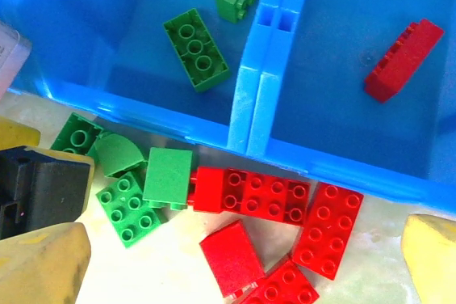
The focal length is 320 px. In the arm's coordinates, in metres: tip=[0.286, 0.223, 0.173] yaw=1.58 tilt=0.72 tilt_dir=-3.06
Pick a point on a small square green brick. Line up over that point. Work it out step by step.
Small square green brick: pixel (169, 171)
Spot straight below the gripper: (257, 215)
Gap right in the image ≈ -0.063 m
Gap up in the image ≈ 0.034 m
Image right, in the arm's axes = (cos(yaw), sin(yaw)) = (cos(1.58), sin(1.58)) = (-0.009, 1.000)
Image up, in the arm's axes = (-sin(yaw), cos(yaw)) = (-1.000, -0.009)
Move = gap right × image right + gap up × image up = -0.063 × (-0.009, 1.000) + 0.034 × (-1.000, -0.009) = (-0.033, -0.063) m
New position = tip + move = (0.286, 0.223) + (-0.033, -0.063) = (0.253, 0.160) m
Length of the move = √((-0.033)² + (-0.063)²) = 0.071 m
Already lined up (within 0.02 m)? 0.071 ≥ 0.02, so no
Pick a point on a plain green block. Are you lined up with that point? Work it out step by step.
Plain green block: pixel (205, 65)
Spot straight below the gripper: (257, 215)
Gap right in the image ≈ -0.039 m
Gap up in the image ≈ 0.119 m
Image right, in the arm's axes = (cos(yaw), sin(yaw)) = (cos(1.58), sin(1.58)) = (-0.009, 1.000)
Image up, in the arm's axes = (-sin(yaw), cos(yaw)) = (-1.000, -0.009)
Move = gap right × image right + gap up × image up = -0.039 × (-0.009, 1.000) + 0.119 × (-1.000, -0.009) = (-0.119, -0.040) m
New position = tip + move = (0.286, 0.223) + (-0.119, -0.040) = (0.167, 0.183) m
Length of the move = √((-0.119)² + (-0.040)²) = 0.126 m
Lined up (within 0.02 m)? 0.126 ≥ 0.02, so no
